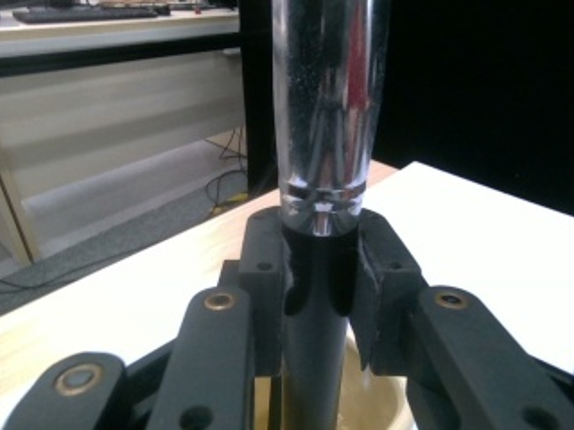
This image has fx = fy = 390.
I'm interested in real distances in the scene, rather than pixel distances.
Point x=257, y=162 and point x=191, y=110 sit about 40.3 cm from each other.
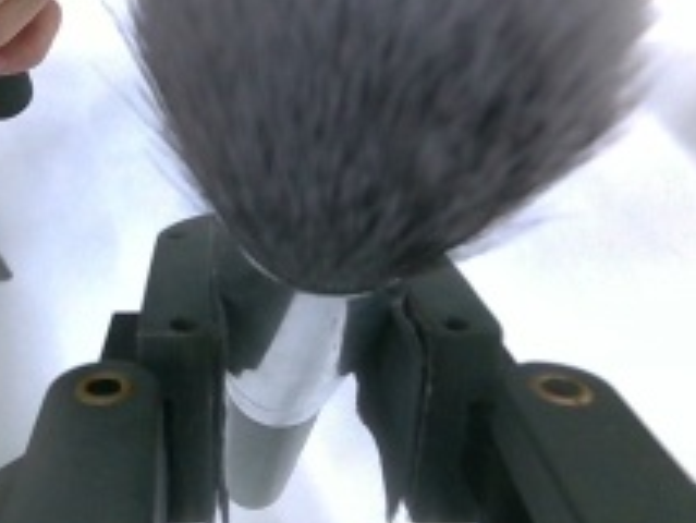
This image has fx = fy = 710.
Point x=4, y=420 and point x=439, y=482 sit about 20.0 cm from each other.
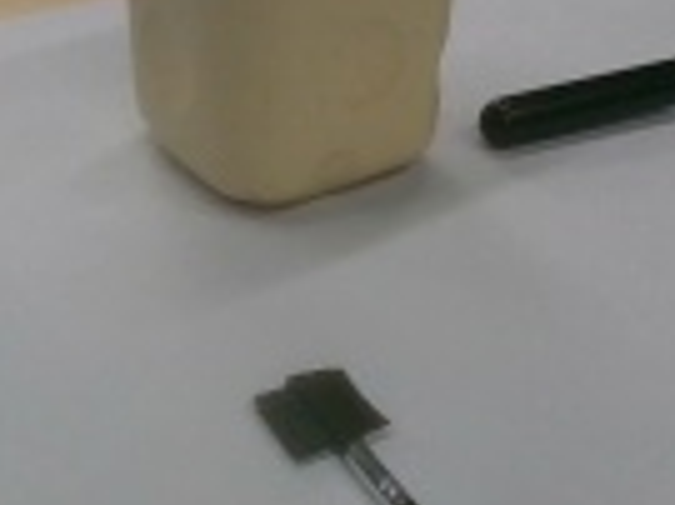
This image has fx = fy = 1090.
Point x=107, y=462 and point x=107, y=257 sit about 8.4 cm from each other.
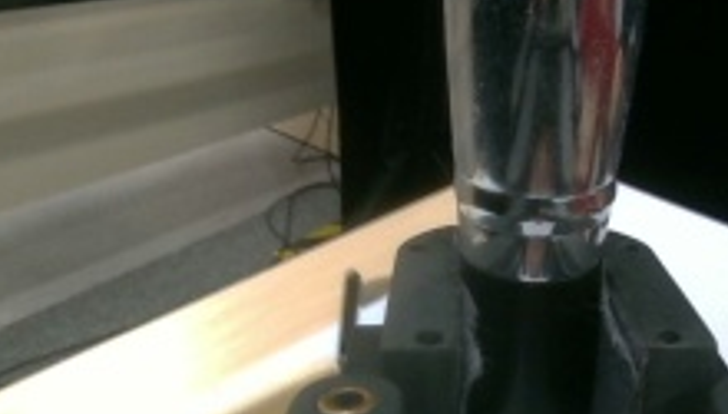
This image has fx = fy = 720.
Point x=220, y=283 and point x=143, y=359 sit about 128.8 cm from each other.
